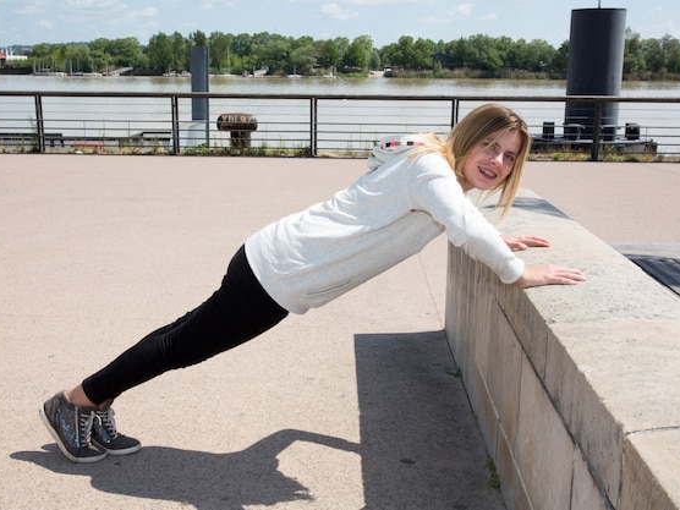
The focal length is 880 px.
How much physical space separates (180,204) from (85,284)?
11.0ft

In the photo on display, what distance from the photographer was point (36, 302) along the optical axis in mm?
5561

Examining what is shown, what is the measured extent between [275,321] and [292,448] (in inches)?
27.8

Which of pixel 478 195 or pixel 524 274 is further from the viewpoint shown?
pixel 478 195

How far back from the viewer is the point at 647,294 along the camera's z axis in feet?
9.27

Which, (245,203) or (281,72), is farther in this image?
(281,72)

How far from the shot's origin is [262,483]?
10.7 feet

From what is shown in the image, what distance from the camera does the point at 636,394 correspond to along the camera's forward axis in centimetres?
197

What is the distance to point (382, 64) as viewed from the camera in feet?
251

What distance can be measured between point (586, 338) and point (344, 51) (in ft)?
258

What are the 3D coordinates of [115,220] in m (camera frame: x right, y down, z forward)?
(-2.13, -0.32, 8.34)

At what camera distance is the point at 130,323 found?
204 inches

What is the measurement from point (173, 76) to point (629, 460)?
80.7m

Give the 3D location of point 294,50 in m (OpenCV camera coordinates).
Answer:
(-3.19, -14.19, 61.22)

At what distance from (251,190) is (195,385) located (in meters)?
6.35

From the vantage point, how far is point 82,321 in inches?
205

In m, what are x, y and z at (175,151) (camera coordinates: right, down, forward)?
(-2.69, -1.70, 14.42)

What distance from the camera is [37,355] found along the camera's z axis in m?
4.60

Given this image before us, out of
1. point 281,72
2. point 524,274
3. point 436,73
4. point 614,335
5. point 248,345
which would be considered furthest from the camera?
point 281,72

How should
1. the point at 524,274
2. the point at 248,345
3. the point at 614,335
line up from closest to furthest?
the point at 614,335 → the point at 524,274 → the point at 248,345

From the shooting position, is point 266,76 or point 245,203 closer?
point 245,203

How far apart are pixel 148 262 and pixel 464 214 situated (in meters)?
4.32

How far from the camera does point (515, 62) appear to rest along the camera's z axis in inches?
1877
